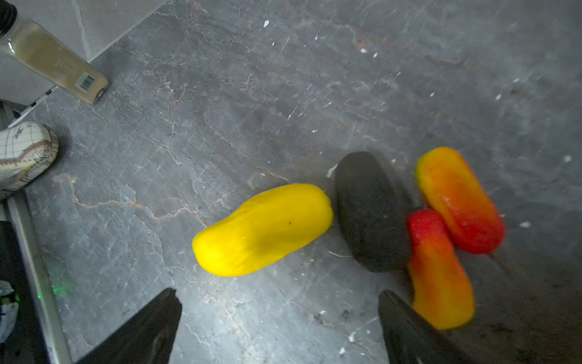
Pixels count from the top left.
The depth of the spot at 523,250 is 17 centimetres.
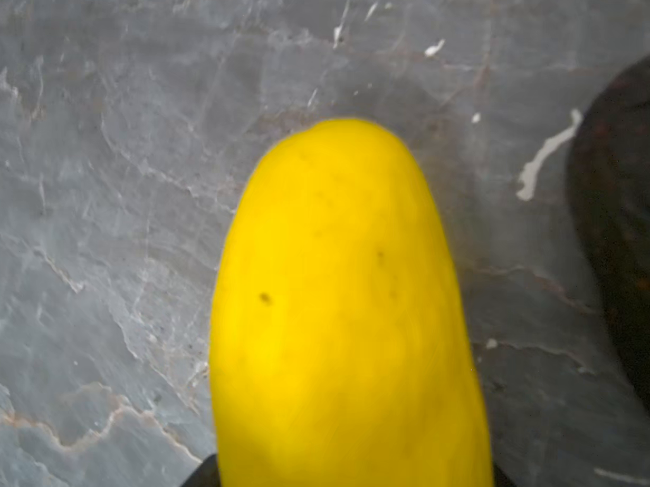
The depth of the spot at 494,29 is 10 centimetres.
